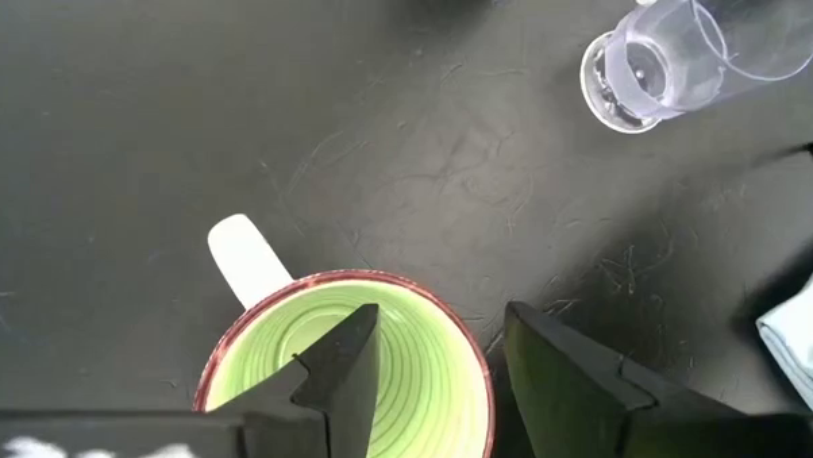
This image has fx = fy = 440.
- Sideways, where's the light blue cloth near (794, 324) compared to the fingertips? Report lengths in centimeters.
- 24.0 centimetres to the right
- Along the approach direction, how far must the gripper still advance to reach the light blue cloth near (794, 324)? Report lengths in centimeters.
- about 14.7 centimetres
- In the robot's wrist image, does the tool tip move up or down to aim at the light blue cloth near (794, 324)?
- down
